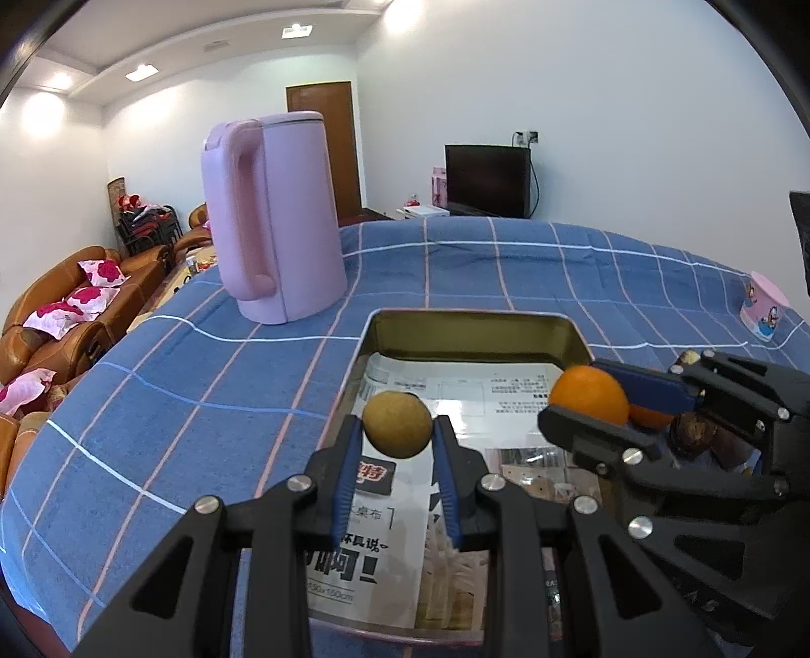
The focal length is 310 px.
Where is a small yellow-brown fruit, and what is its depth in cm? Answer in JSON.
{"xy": [398, 423], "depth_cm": 10.6}
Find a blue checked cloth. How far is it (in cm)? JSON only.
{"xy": [206, 401], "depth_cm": 21.2}
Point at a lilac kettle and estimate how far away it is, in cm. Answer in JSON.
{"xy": [266, 170], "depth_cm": 22.3}
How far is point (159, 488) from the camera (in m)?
0.141
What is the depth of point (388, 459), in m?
0.168
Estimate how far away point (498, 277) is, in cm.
34.8
